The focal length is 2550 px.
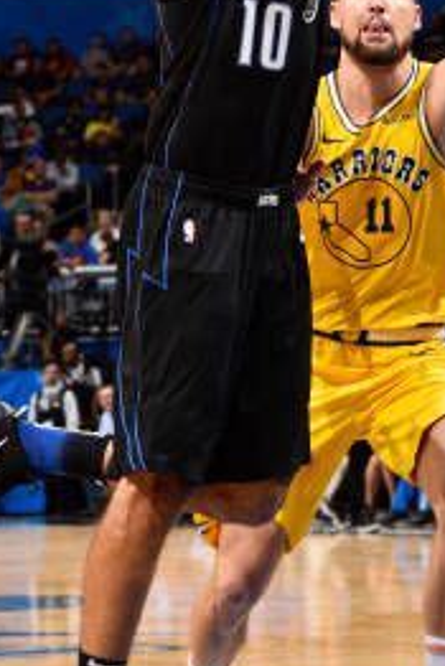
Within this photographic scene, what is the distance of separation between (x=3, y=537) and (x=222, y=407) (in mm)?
13926

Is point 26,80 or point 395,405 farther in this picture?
point 26,80

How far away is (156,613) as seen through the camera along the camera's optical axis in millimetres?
11935

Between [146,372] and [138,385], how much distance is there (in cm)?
3

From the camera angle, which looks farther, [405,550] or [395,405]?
[405,550]

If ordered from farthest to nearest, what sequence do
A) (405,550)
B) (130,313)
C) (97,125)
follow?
(97,125), (405,550), (130,313)

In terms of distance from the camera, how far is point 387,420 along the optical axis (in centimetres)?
625

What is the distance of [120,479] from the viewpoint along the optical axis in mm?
5427

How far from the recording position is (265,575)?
246 inches

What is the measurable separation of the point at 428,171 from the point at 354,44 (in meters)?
0.37

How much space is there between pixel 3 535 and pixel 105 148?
1033cm

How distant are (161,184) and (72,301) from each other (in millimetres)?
18443

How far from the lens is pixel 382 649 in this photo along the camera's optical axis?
989 centimetres

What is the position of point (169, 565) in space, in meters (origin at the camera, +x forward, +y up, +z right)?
(15.64, -1.43, -0.33)

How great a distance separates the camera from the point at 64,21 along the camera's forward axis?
106 ft

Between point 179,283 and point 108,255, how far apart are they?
1962 centimetres

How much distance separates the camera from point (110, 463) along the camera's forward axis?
214 inches

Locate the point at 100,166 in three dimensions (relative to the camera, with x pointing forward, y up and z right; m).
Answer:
(28.96, 1.90, -1.39)

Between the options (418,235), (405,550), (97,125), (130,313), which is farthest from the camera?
(97,125)

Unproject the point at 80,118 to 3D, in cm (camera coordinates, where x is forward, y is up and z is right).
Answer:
(2984, 252, -167)

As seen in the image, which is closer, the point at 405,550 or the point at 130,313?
the point at 130,313

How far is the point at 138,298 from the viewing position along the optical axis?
534cm

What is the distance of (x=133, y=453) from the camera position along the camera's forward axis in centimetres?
529
